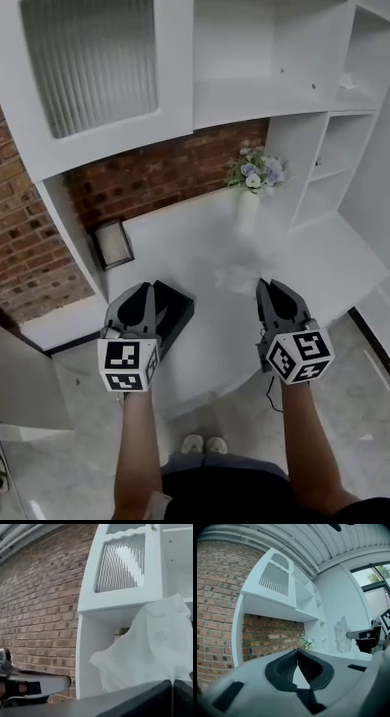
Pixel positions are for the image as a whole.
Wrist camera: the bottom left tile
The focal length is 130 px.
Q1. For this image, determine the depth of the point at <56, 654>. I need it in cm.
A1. 96.2 cm

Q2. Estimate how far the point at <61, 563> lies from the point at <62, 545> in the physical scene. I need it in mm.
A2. 255 mm

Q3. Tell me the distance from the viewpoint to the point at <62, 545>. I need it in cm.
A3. 133.6 cm

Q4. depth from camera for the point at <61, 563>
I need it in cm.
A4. 122.4 cm

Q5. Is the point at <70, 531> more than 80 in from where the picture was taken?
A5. no

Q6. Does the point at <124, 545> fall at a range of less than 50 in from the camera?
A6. yes

